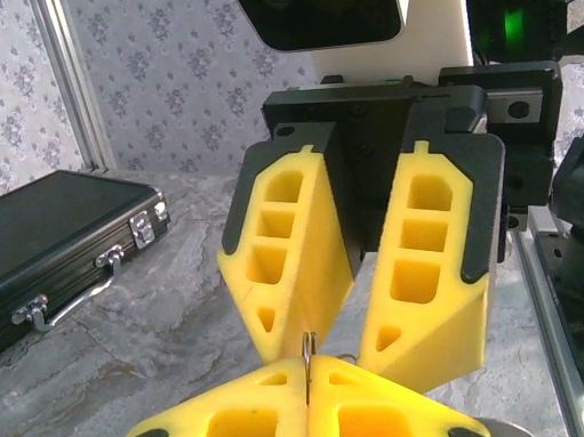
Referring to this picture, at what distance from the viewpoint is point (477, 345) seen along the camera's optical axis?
105mm

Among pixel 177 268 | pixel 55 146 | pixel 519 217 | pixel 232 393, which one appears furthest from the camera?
pixel 55 146

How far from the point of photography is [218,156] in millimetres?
823

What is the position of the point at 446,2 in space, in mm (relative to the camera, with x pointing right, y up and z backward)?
(43, 60, -123)

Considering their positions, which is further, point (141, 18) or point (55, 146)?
point (55, 146)

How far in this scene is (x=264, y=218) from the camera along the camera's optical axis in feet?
0.416

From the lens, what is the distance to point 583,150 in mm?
349

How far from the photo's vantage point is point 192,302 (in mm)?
461

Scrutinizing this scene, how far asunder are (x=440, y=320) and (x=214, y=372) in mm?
319

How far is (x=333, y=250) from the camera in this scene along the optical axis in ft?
0.466

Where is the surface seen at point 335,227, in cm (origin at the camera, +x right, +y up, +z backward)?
(1.4, -0.3, -14.3)

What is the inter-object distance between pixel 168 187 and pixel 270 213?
0.613 meters

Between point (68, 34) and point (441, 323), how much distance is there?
2.829ft

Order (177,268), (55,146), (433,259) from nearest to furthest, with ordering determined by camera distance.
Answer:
(433,259), (177,268), (55,146)

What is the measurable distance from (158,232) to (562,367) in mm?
441

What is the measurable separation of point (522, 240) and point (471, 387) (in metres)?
0.232

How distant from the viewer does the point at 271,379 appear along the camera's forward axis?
8.2cm

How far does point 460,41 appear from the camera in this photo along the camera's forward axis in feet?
0.436

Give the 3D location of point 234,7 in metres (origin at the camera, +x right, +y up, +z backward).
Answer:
(-0.087, 0.323, -0.681)

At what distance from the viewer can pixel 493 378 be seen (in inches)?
13.76

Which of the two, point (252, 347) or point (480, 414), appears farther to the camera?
point (252, 347)

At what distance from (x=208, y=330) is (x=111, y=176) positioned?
1.631 feet

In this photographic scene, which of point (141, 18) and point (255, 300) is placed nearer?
point (255, 300)
